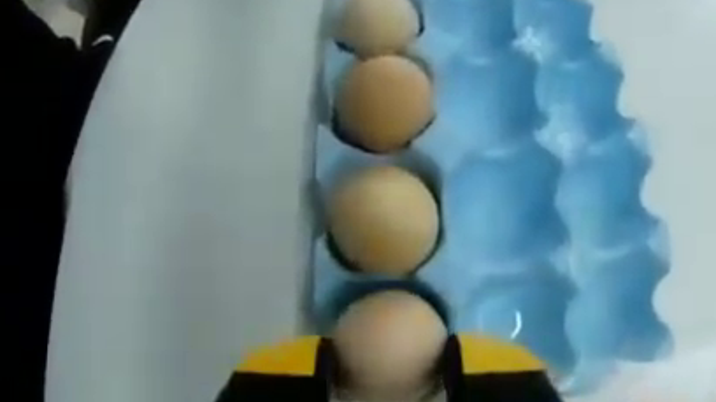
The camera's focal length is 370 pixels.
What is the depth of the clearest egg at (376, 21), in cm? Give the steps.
Real size ~ 3.5 cm
Edge pixels: (339, 21), (418, 21)
Size in the image = 418 - 339 = 79 px
Depth = focal length * real size / size in the image = 370 * 3.5 / 79 = 16.4 cm
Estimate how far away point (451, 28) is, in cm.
16.8
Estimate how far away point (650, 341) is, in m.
0.110
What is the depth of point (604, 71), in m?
0.156
